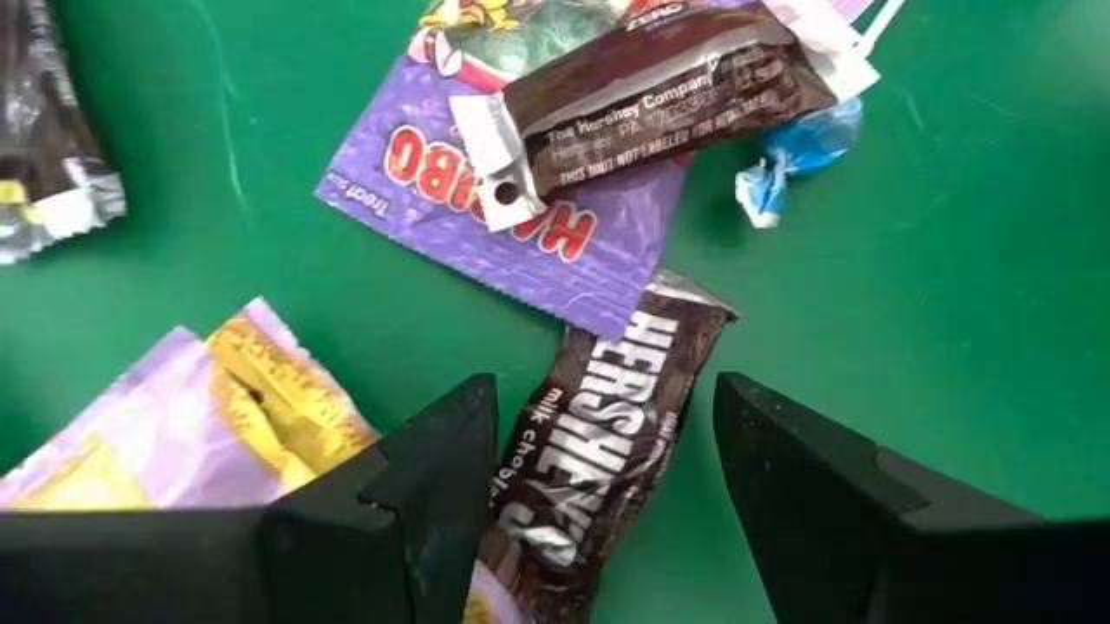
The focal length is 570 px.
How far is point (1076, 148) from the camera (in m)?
0.136
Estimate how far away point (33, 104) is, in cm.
10.9
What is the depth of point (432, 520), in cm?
6.4
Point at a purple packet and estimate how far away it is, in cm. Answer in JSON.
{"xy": [573, 260], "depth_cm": 11.5}
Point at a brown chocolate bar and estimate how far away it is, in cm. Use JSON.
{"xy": [602, 416], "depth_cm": 10.7}
